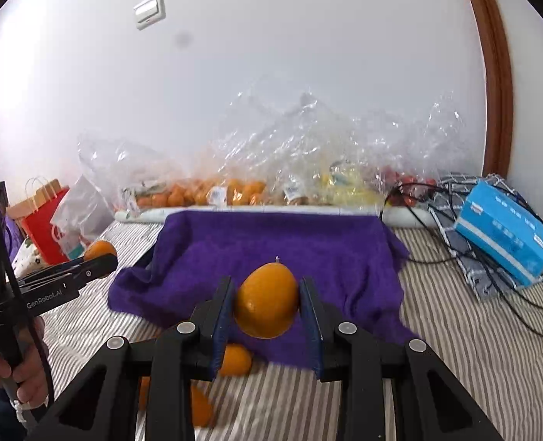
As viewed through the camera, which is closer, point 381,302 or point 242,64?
point 381,302

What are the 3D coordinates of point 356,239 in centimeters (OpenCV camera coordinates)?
(11.8, 2.6, 31.5)

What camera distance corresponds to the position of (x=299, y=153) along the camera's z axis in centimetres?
42.7

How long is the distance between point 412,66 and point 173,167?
0.577m

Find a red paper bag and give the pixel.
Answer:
[41,226]

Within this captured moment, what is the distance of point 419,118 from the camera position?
1.318 feet

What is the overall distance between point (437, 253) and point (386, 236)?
9.5cm

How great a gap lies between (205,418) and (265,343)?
0.288 feet

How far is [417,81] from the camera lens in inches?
14.25

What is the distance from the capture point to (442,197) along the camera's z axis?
1.044 ft

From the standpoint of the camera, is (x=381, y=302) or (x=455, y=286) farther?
(x=455, y=286)

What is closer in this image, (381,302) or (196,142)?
(381,302)

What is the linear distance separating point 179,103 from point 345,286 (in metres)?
0.516

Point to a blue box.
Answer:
(503,232)

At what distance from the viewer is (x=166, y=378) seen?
4.9cm

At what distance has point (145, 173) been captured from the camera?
45.9 cm

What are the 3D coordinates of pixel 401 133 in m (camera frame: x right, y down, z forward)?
(0.205, -0.137, 0.318)

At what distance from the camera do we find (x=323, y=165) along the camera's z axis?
0.409 metres

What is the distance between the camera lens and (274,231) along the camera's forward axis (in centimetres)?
36.4
